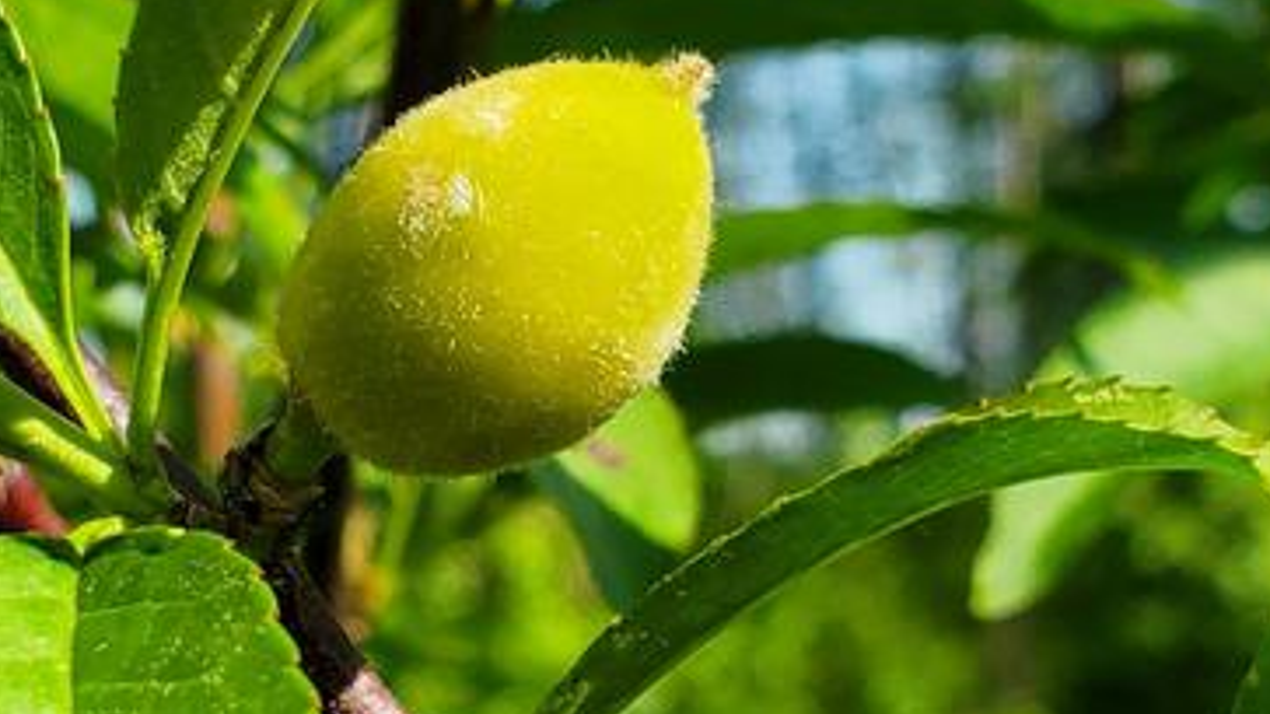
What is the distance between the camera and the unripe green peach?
Approx. 256 mm
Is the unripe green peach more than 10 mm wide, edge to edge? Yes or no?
Yes
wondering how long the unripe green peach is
Approx. 34 mm
